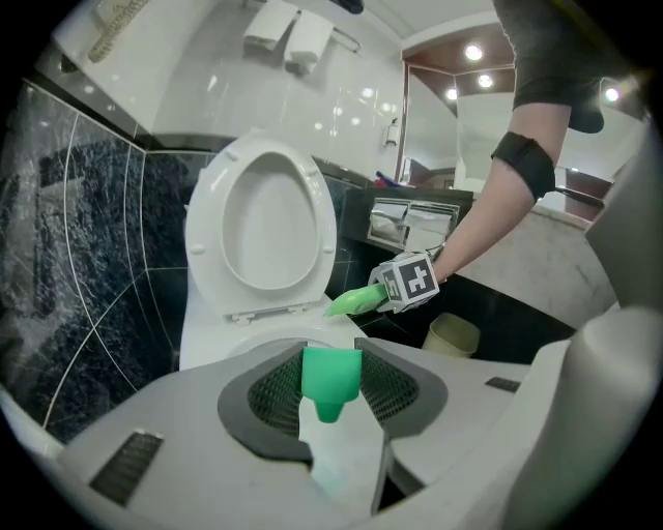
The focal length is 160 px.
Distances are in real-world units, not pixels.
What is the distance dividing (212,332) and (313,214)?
37.1 cm

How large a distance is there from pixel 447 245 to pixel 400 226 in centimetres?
27.2

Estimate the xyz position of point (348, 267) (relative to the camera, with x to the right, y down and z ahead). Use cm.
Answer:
(10.6, 2.5, 89.5)

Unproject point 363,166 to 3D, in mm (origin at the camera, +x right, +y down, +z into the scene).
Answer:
(169, -498, 719)

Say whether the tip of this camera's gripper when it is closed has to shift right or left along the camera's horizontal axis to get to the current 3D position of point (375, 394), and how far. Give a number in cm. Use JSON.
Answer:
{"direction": "right", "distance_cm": 2.1}

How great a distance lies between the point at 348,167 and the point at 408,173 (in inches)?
18.85

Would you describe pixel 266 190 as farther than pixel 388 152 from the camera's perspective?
No

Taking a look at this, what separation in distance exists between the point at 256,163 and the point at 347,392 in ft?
1.391

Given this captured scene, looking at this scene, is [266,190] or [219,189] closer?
[219,189]

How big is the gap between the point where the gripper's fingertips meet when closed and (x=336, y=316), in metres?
0.343

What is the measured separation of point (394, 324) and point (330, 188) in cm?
103.0

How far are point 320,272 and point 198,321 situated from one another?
33.6 centimetres

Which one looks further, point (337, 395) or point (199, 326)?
point (199, 326)

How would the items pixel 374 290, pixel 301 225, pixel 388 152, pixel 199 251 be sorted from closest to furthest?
pixel 199 251 → pixel 374 290 → pixel 301 225 → pixel 388 152

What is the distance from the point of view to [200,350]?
23.3 centimetres

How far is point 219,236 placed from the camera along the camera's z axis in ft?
0.871

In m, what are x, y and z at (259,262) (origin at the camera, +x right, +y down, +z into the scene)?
(-0.173, -0.002, 0.365)

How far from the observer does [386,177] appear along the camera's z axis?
55.9 centimetres

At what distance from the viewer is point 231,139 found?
401mm

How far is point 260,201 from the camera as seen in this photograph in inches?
13.91

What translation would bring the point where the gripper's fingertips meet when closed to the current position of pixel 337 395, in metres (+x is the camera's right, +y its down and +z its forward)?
(-0.003, 0.032, -0.027)

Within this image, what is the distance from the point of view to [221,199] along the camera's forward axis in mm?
262

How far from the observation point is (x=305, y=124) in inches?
20.02

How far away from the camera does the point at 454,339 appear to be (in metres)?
0.611

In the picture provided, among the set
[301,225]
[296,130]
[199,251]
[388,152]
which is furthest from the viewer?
[388,152]

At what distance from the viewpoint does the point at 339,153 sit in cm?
63.1

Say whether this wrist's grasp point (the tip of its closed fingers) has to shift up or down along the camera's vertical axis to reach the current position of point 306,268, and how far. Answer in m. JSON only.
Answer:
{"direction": "up", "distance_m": 0.041}
